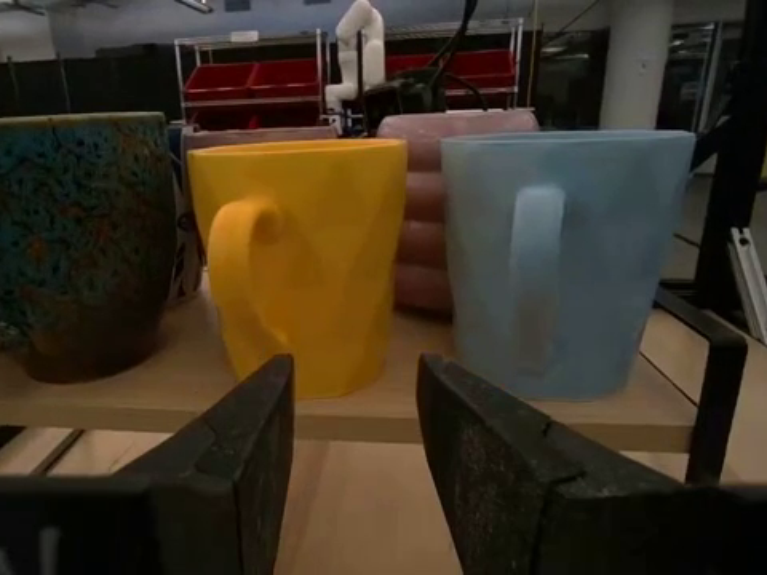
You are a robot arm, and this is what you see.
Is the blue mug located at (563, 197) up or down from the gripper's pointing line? up
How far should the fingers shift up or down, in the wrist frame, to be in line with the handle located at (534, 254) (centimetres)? 1.2 centimetres up
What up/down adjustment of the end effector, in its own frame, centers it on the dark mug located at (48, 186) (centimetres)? 2.7 centimetres up
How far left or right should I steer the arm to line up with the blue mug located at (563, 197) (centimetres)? 6.7 centimetres right
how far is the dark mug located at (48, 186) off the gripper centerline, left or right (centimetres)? 11.1 centimetres left
